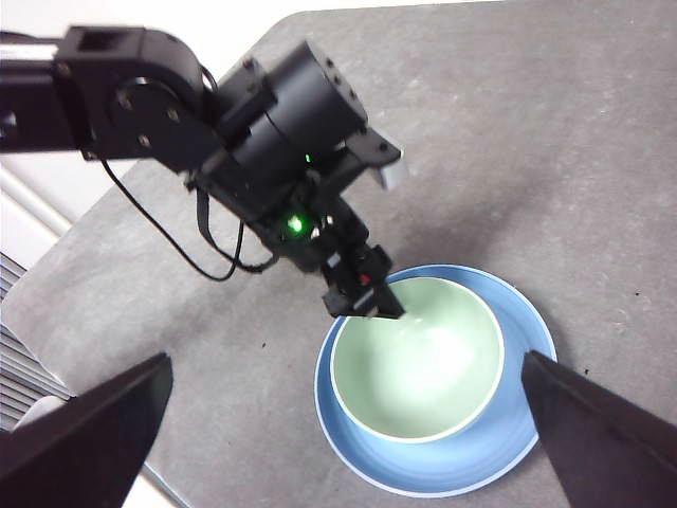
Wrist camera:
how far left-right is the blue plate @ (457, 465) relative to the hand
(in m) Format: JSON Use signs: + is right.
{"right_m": 0.08}
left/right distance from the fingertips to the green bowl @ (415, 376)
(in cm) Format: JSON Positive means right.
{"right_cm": 6}
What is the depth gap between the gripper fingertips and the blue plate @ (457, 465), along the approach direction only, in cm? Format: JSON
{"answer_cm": 17}
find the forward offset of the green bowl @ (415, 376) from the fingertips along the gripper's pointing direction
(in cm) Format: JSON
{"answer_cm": 24}
